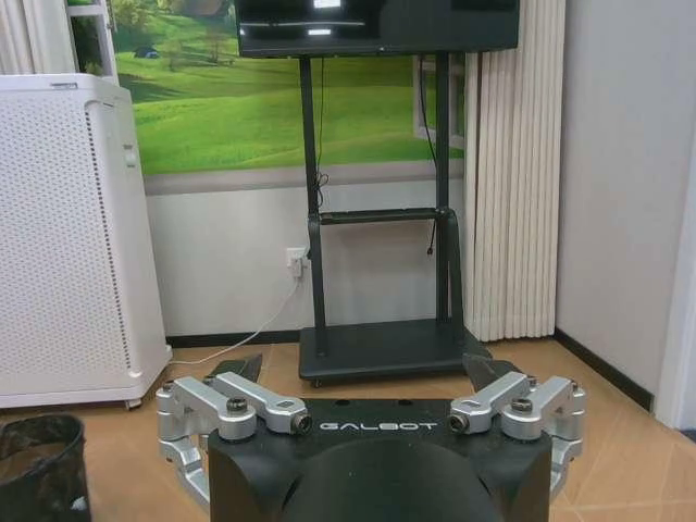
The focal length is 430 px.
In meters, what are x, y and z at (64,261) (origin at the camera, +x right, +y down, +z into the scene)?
(-0.830, -0.015, 1.263)

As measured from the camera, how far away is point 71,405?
146.9 centimetres

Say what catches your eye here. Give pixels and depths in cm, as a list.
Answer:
- trash bin [41, 467]: 76.1 cm

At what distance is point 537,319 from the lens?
1775 millimetres

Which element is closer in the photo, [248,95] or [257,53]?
[257,53]

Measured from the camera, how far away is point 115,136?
1288mm

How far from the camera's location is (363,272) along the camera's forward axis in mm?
1853

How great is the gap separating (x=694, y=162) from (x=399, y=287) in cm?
109.0

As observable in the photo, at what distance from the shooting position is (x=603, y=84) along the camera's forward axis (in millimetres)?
1400

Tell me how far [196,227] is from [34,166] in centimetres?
65.0

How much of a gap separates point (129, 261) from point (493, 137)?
1.36m

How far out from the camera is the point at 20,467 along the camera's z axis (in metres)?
0.91

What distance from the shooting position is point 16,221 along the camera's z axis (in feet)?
4.03

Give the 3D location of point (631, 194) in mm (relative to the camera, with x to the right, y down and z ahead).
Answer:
(905, -227, 1319)

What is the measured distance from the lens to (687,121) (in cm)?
110.2

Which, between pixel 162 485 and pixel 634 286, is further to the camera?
pixel 634 286

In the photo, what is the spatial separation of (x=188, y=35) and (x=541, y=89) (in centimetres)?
133.9

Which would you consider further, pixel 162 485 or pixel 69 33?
pixel 69 33
